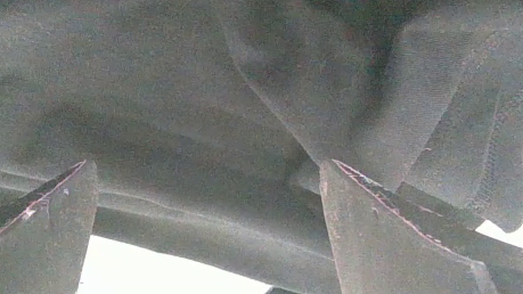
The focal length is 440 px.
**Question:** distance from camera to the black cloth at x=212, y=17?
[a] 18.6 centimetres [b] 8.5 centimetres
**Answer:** a

